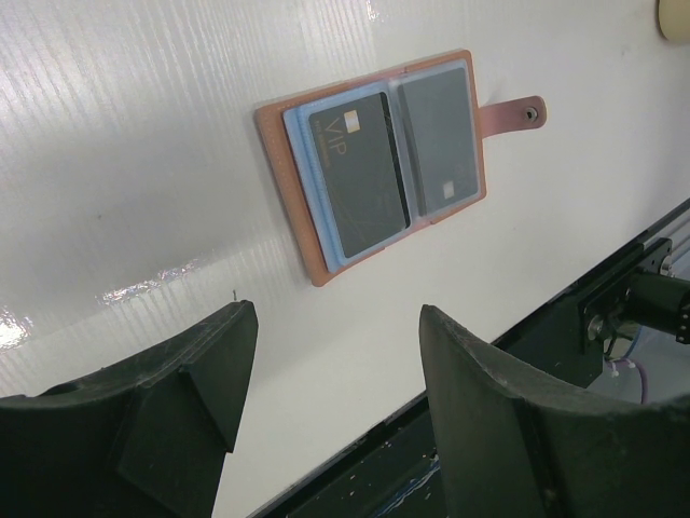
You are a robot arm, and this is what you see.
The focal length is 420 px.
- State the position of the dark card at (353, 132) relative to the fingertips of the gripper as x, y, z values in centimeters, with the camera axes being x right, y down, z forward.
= (0.7, -9.0, 8.9)
